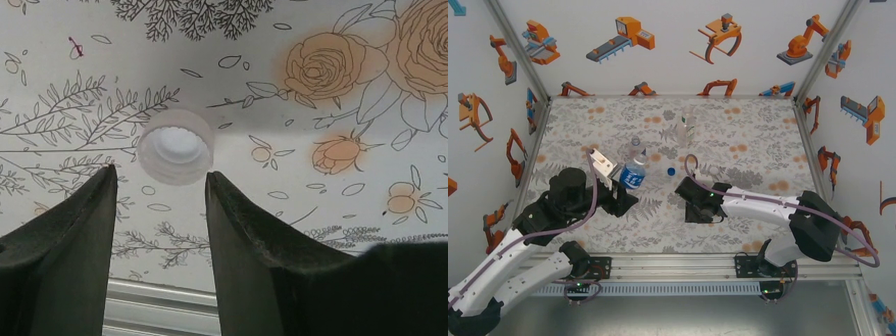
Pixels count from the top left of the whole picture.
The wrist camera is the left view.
Query: Could you estimate how far the white cap at x=175, y=146 is from the camera? In cm, please. Tell me briefly.
Result: Roughly 16.9 cm from the viewpoint.
Query: In this image, is the white cap at x=175, y=146 narrower than 2 cm? Answer yes or no.
Result: no
